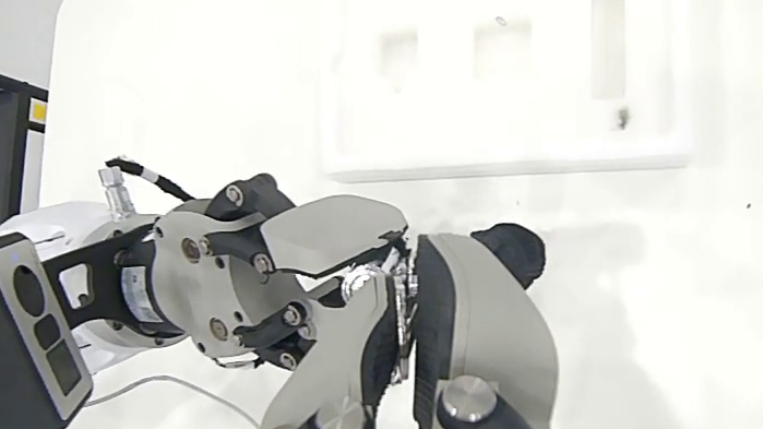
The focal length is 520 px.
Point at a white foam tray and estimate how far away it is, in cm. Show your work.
Location: (503, 156)
Endpoints: (330, 45), (689, 28)
Span in pixels = sqrt((689 - 330)**2 + (45 - 28)**2) = 359 px
Actual span ~ 30.1 cm
Distance = focal length * actual span / span in pixels = 520 * 30.1 / 359 = 43.6 cm
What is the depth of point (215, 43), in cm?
55.3
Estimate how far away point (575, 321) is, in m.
0.436
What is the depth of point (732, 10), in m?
0.396
